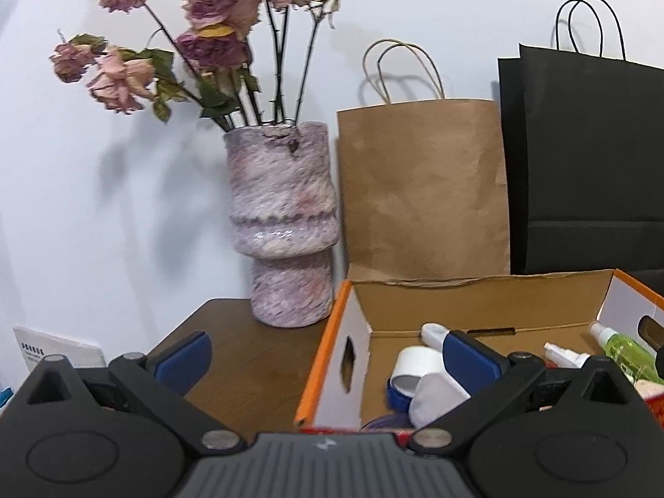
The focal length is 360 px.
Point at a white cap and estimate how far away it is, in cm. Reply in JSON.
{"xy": [599, 331], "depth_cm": 30.1}
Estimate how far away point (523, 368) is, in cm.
8.6
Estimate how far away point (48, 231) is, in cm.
64.3
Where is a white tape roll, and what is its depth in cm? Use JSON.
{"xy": [415, 361], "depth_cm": 25.7}
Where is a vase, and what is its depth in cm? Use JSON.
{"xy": [285, 219], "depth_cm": 39.4}
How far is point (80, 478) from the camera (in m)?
0.039
